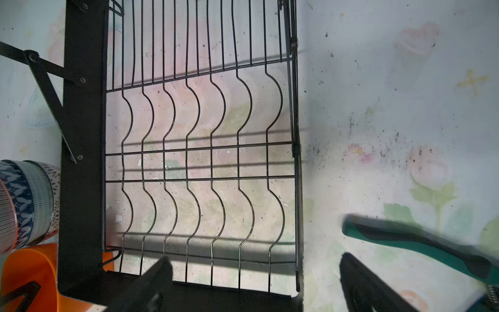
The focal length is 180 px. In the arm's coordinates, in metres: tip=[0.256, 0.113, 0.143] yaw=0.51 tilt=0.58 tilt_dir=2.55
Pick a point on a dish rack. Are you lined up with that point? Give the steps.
Dish rack: pixel (175, 116)
Where the gripper would land: (281, 211)
Gap right in the image ≈ -0.149 m
Gap up in the image ≈ 0.121 m
Image right, in the arm's axes = (cos(yaw), sin(yaw)) = (cos(0.51), sin(0.51)) = (0.873, 0.488)
Image up, in the arm's axes = (-sin(yaw), cos(yaw)) = (-0.488, 0.873)
Move = gap right × image right + gap up × image up = -0.149 × (0.873, 0.488) + 0.121 × (-0.488, 0.873) = (-0.189, 0.033) m
New position = tip + move = (0.256, 0.113) + (-0.189, 0.033) = (0.067, 0.146) m
Distance to move = √((-0.189)² + 0.033²) = 0.192 m
Lined up (within 0.02 m)? 0.192 ≥ 0.02, so no
